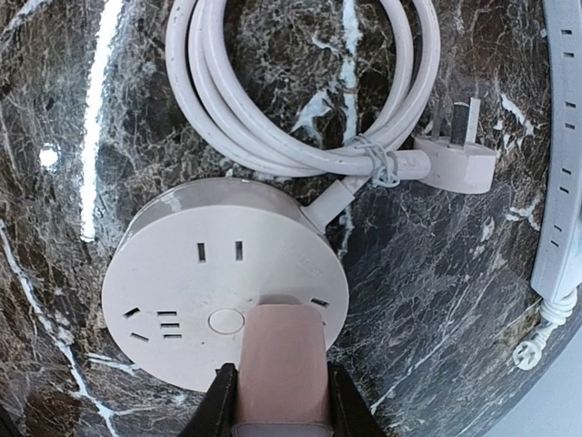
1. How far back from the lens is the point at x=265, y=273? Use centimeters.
About 10.6 cm
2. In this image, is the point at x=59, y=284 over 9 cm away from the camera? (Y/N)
Y
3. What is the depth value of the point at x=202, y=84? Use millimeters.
About 92 mm
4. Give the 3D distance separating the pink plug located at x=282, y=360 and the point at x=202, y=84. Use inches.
About 3.4 in
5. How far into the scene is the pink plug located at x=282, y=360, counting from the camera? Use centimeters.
About 7.8 cm
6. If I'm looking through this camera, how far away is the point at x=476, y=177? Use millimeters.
About 101 mm
